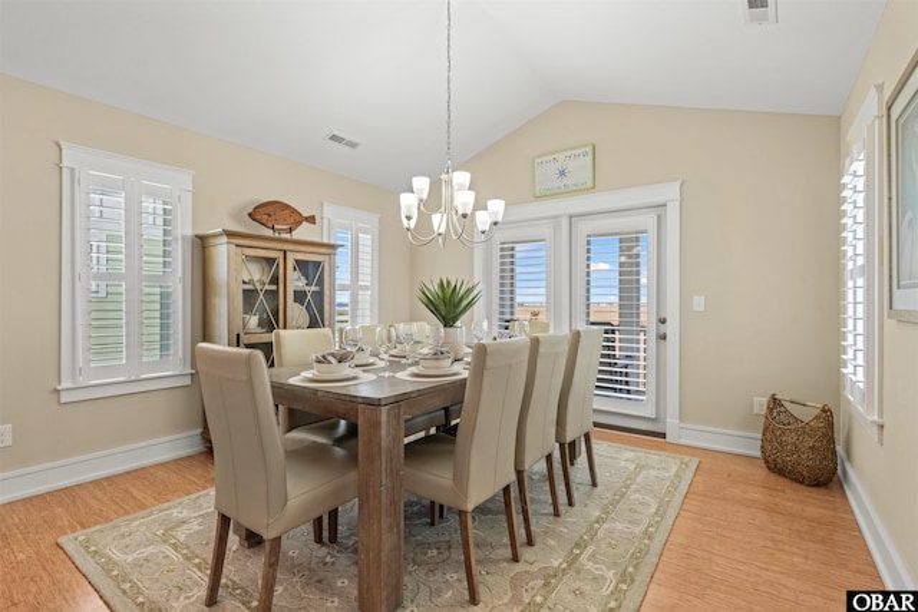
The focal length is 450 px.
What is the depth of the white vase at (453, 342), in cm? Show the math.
Endpoints: (457, 323), (458, 360)
Real size ~ 20.5 cm
Size in the image = sqrt((458 - 457)**2 + (360 - 323)**2) = 37 px
Depth = focal length * real size / size in the image = 450 * 20.5 / 37 = 249.3 cm
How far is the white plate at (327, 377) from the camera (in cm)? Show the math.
Endpoints: (300, 376), (360, 377)
Real size ~ 26.5 cm
Size in the image = sqrt((360 - 300)**2 + (377 - 376)**2) = 60 px
Depth = focal length * real size / size in the image = 450 * 26.5 / 60 = 198.8 cm
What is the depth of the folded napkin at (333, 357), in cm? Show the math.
Endpoints: (312, 360), (354, 355)
Real size ~ 18.6 cm
Size in the image = sqrt((354 - 312)**2 + (360 - 355)**2) = 42 px
Depth = focal length * real size / size in the image = 450 * 18.6 / 42 = 199.3 cm
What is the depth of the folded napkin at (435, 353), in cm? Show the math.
Endpoints: (419, 353), (451, 353)
Real size ~ 15.4 cm
Size in the image = 451 - 419 = 32 px
Depth = focal length * real size / size in the image = 450 * 15.4 / 32 = 216.6 cm
